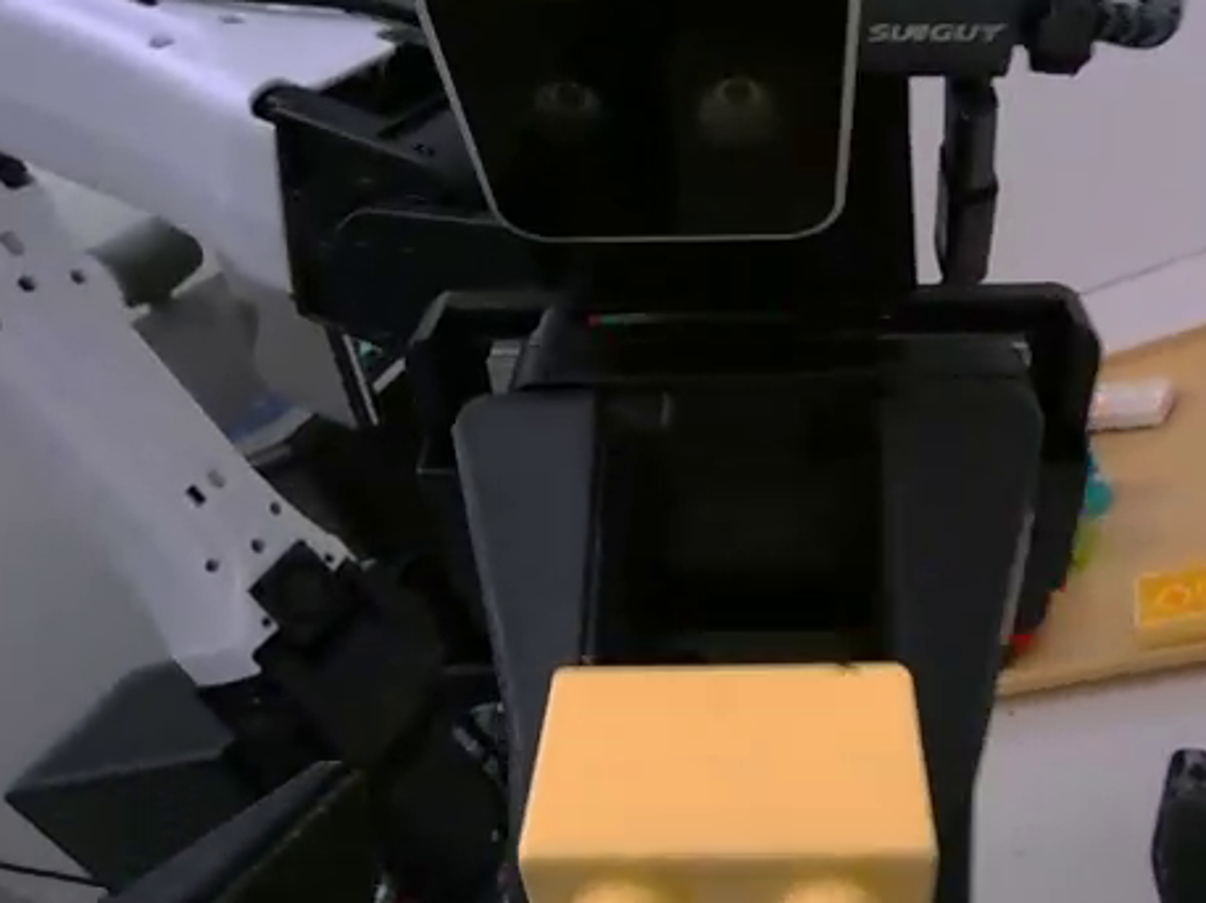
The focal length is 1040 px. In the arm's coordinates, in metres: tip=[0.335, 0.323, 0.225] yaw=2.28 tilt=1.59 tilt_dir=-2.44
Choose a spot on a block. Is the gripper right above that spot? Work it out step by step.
Block: pixel (733, 806)
Spot straight below the gripper: (761, 814)
Gap right in the image: about 0.002 m
Gap up in the image: about -0.010 m
Image right, in the arm's axes = (cos(yaw), sin(yaw)) = (cos(2.28), sin(2.28)) = (-0.651, 0.759)
Image up, in the arm's axes = (-sin(yaw), cos(yaw)) = (-0.759, -0.651)
Move = gap right * image right + gap up * image up = 0.002 * (-0.651, 0.759) + (-0.010) * (-0.759, -0.651) = (0.006, 0.008) m
Goal = tip + move = (0.335, 0.323) + (0.006, 0.008) = (0.341, 0.331) m
Length of the move = sqrt(0.006^2 + 0.008^2) = 0.010 m
Lined up (within 0.02 m)? 0.010 < 0.02, so yes
